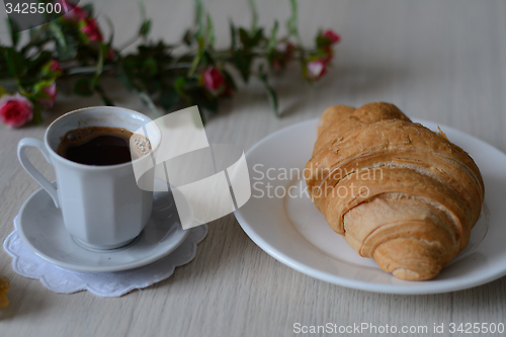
The white saucer @ (88, 260) — real length?
A: 4 inches B: 3 inches
=> A
How far is the lace doily from me, looking through this camera?
A: 6 inches B: 10 inches C: 19 inches D: 35 inches
=> C
Could a parallel gripper set to 2 inches close around the croissant?
A: Yes B: No
=> B
What distance separates the white saucer @ (88, 260) from the camera?
A: 19 inches B: 9 inches
=> A
The white coffee cup — how wide is it in reality?
A: 1 inch B: 3 inches
=> B
